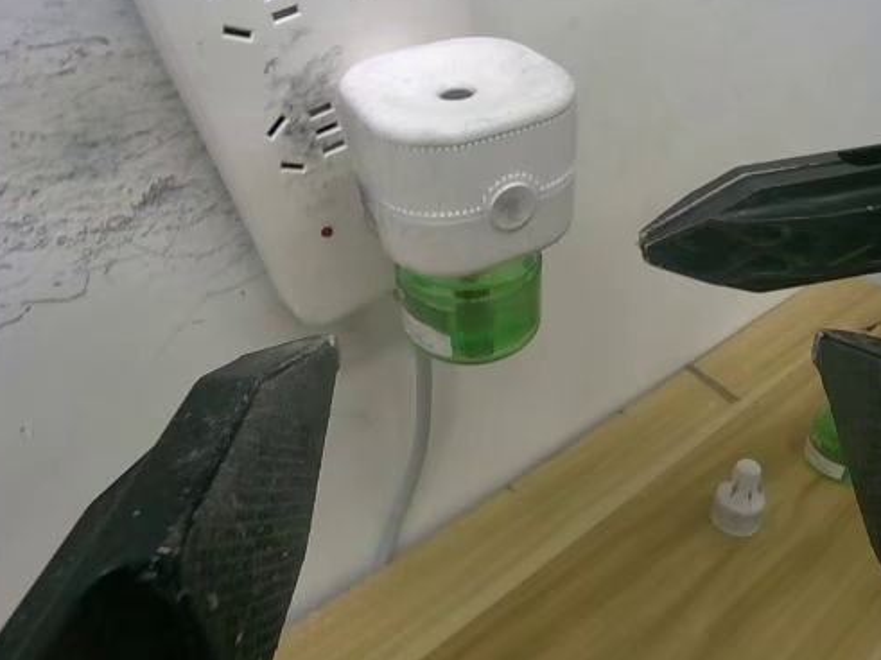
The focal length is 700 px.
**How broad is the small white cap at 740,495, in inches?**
That'd be about 1.0 inches.

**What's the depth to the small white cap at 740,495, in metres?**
Estimated at 0.357 metres.

